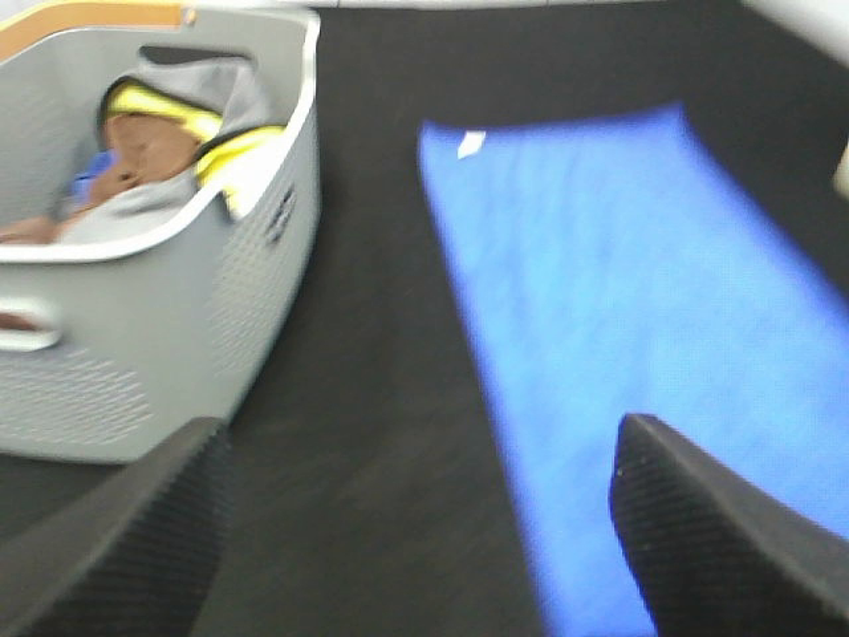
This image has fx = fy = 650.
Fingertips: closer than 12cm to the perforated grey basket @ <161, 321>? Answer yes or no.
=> no
